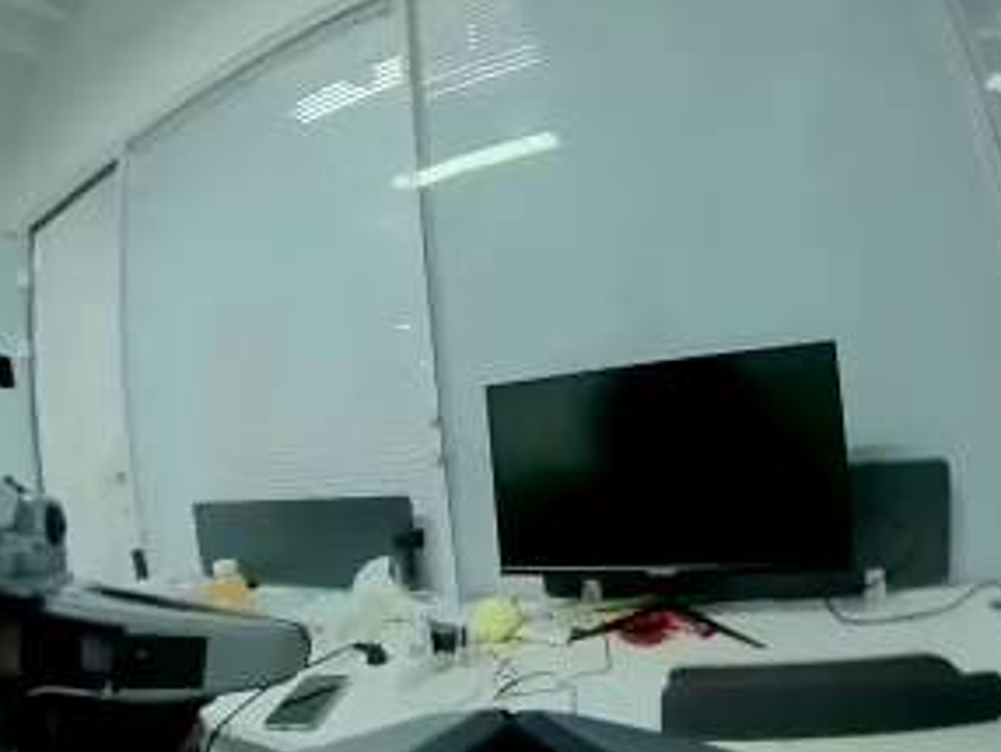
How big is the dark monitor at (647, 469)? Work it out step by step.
Physical span ≈ 60.9 cm
Endpoints: (496, 482), (845, 454)
Apparent span = √((845 - 496)² + (482 - 454)²) = 350 px
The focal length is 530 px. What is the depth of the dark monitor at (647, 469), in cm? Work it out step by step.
Depth = focal length × physical span / apparent span = 530 × 60.9 / 350 = 92.2 cm
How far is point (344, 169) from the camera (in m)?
1.285
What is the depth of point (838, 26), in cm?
81.1
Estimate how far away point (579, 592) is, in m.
1.094
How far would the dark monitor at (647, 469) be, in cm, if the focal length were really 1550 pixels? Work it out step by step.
Depth = focal length × physical span / apparent span = 1550 × 60.9 / 350 = 269.7 cm
